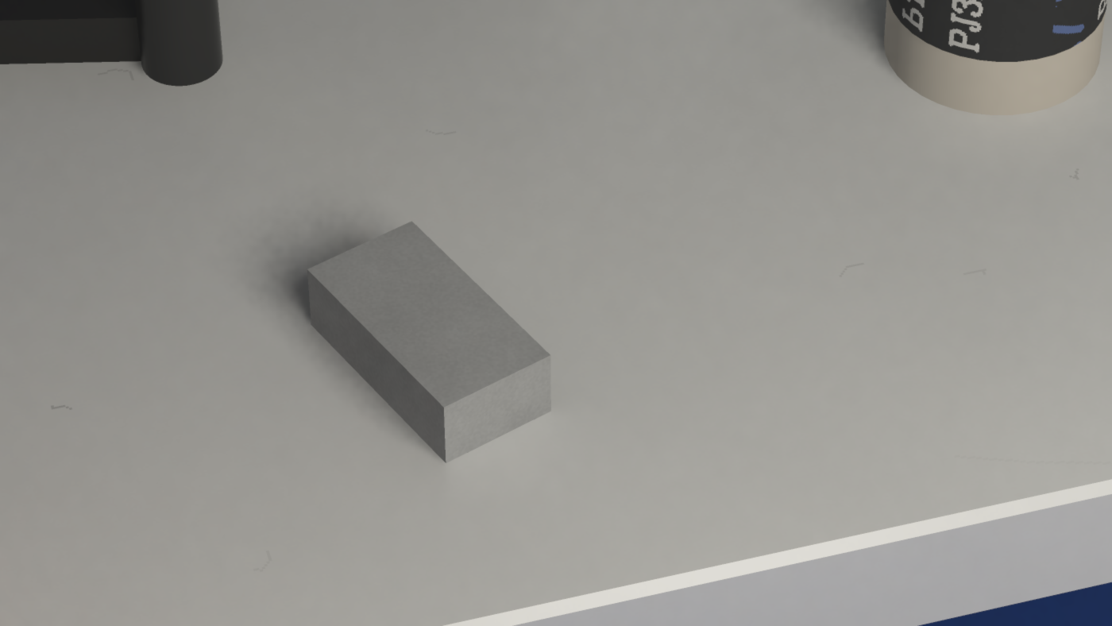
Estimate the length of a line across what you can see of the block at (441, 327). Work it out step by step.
Real span ≈ 2.9 cm
Opposite edges: (376, 391), (481, 289)
Apparent span = √((481 - 376)² + (391 - 289)²) = 146 px
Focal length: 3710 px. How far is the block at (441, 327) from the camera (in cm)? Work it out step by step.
Distance from the camera = focal length × real span / apparent span = 3710 × 2.9 / 146 = 73.7 cm
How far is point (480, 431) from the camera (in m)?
0.73
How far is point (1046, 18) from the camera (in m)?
0.80
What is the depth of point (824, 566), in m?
0.72
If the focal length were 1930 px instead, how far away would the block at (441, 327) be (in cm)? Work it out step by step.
Distance from the camera = focal length × real span / apparent span = 1930 × 2.9 / 146 = 38.3 cm
